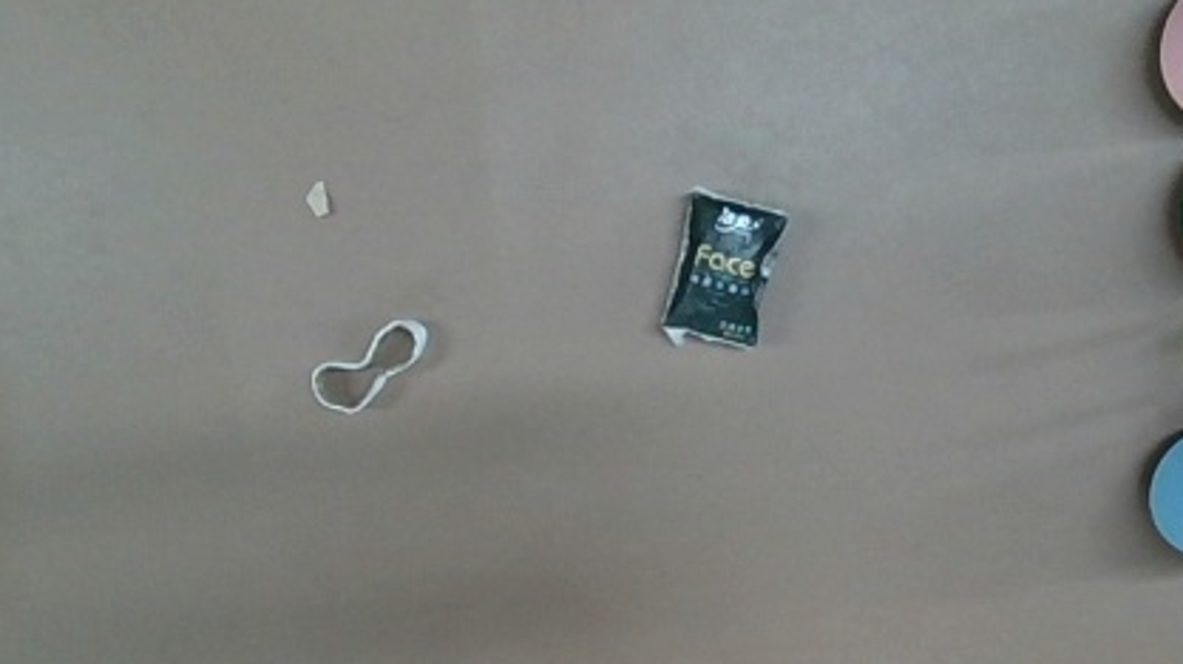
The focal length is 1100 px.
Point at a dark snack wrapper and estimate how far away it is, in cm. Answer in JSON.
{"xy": [721, 268], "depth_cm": 59.4}
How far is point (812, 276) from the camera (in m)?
0.602
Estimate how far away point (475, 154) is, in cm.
58.4
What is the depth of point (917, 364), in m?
0.614
